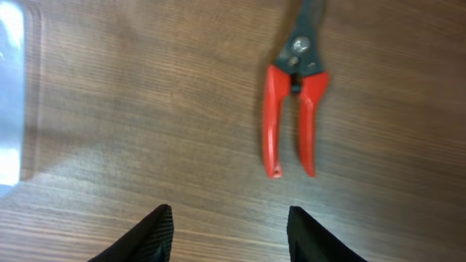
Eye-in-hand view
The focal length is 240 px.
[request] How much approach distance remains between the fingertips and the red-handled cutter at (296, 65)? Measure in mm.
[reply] 124 mm.
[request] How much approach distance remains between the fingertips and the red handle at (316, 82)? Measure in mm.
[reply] 119 mm.
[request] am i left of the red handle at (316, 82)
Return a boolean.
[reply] True
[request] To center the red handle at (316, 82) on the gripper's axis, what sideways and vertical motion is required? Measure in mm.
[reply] Right 69 mm, then up 27 mm.
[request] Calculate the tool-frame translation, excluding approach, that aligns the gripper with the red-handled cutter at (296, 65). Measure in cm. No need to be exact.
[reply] Right 5 cm, then up 4 cm.
